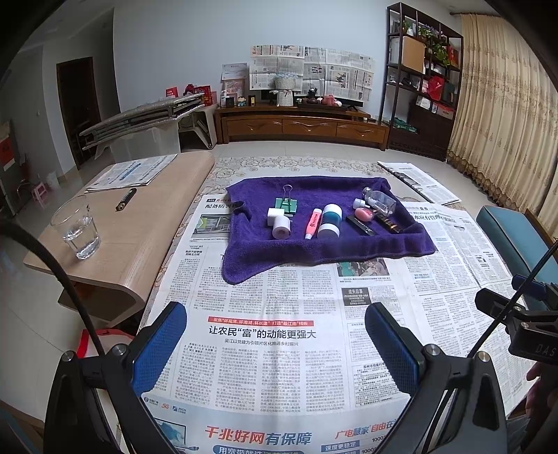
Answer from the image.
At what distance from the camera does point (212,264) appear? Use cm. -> Approx. 33 centimeters
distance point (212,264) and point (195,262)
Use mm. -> Approx. 32 millimeters
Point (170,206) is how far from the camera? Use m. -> Approx. 0.38 meters
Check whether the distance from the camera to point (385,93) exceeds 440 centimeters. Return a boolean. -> False
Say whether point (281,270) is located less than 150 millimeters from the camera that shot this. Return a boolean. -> False
